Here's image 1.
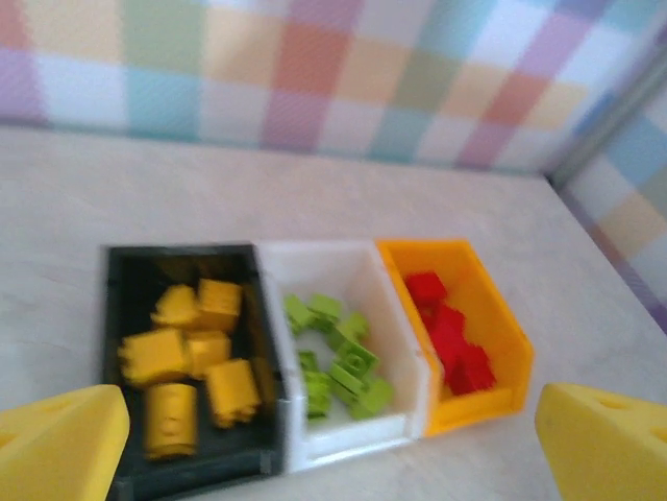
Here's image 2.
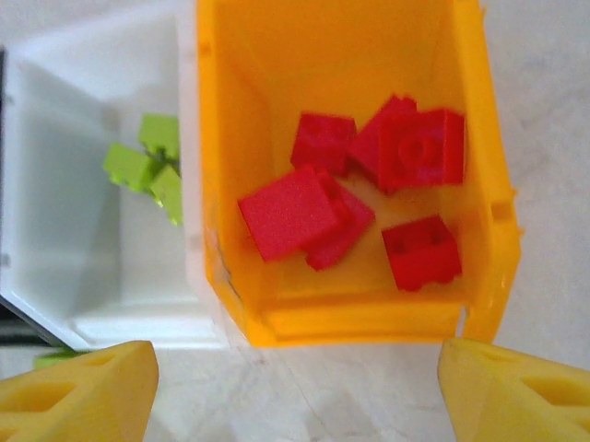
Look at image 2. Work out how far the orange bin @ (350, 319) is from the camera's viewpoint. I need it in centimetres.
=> It's about 17.3 centimetres away.
